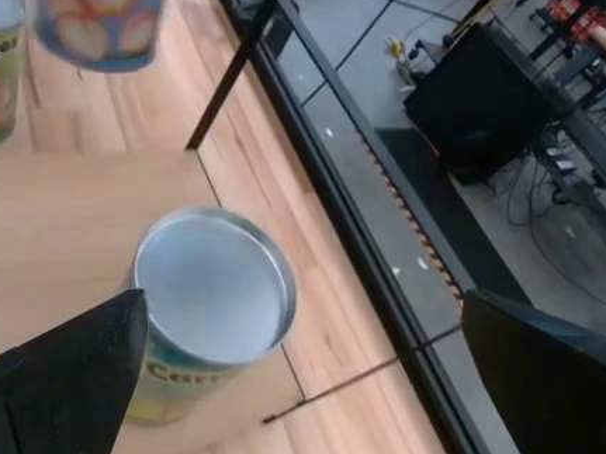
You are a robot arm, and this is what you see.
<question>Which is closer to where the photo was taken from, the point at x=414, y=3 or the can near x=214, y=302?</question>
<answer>the can near x=214, y=302</answer>
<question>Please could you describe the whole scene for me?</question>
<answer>A can with a plain metal top and a partly visible label stands on a light wooden surface, with dark gripper fingers on either side of it. Parts of two other containers appear at the upper left, one of them with a colourful pattern. Beyond the dark edge of the table is a grey floor with a black boxy object and some cables.</answer>
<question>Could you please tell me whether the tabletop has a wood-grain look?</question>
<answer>Yes, it does.</answer>
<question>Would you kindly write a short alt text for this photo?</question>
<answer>A can with a silvery metal top stands on a wooden surface between the dark jaws of a gripper.</answer>
